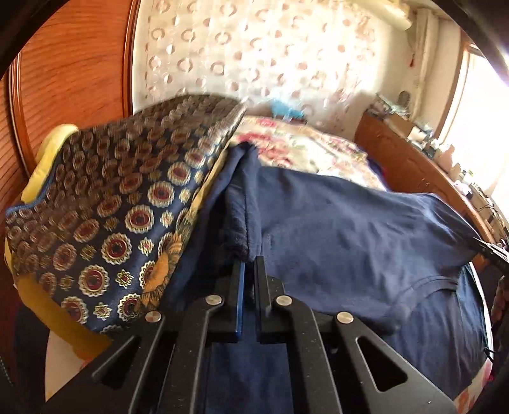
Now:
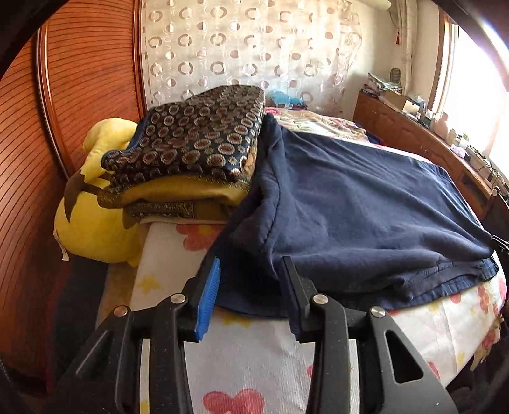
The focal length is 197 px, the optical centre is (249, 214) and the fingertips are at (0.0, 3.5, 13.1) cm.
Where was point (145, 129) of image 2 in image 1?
[55, 171]
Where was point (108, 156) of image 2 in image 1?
[6, 221]
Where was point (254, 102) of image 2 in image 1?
[211, 128]
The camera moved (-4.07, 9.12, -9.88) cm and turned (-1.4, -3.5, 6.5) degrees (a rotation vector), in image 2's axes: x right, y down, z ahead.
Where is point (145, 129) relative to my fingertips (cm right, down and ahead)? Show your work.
Same point in image 1: (55, 171)
Lens distortion: too large to triangulate
Depth: about 22.0 cm
Right of the camera: about -14.0 cm
Down from the camera: about -11.4 cm
Offset = (right, down, depth) - fingertips = (-14.0, -11.4, 22.0) - (0.0, 3.5, 13.1) = (-14.0, -14.9, 8.9) cm
Would closing now pinch that exact spot? no
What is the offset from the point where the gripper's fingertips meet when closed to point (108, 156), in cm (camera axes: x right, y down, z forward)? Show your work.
Same point in image 1: (6, 221)
Lens distortion: too large to triangulate
Depth: about 17.3 cm
Right of the camera: about -15.8 cm
Down from the camera: about -6.5 cm
Offset = (right, down, depth) - fingertips = (-15.8, -6.5, 17.3) - (0.0, 3.5, 13.1) = (-15.8, -10.0, 4.2) cm
Would closing now pinch that exact spot? no
